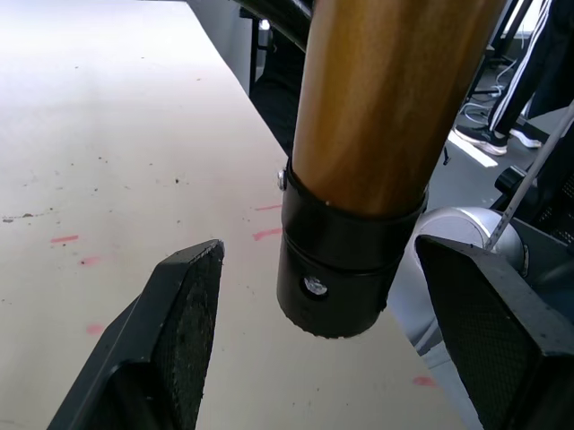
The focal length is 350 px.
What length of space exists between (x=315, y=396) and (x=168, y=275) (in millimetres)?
71

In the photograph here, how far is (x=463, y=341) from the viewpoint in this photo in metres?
0.075

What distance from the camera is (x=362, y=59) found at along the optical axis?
0.061m

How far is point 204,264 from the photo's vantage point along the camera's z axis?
0.080 metres

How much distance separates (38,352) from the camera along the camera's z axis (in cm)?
11.4

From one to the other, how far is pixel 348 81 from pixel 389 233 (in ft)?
0.110

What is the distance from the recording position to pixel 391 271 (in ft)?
0.289

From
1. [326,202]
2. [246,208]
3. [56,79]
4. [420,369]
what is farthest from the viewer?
[56,79]

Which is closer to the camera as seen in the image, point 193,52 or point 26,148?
point 26,148

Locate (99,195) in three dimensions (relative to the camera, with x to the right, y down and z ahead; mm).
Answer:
(-96, -10, 180)

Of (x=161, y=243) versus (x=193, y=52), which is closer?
(x=161, y=243)

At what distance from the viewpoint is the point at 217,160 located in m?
0.219

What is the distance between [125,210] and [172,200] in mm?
24

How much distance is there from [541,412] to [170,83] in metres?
0.311

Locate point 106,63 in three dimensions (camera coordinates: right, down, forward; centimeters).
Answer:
(-15.9, -13.4, 30.8)

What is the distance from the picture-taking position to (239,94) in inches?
11.90

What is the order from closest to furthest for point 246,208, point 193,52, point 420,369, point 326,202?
point 326,202 < point 420,369 < point 246,208 < point 193,52

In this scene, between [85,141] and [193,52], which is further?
[193,52]

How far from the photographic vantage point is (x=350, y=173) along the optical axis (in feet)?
0.230

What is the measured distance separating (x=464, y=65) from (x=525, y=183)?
23.7 cm

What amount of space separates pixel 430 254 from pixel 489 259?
0.013 meters

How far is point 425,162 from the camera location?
2.80 inches

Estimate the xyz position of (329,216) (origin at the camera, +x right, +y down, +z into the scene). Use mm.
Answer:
(9, 0, 74)
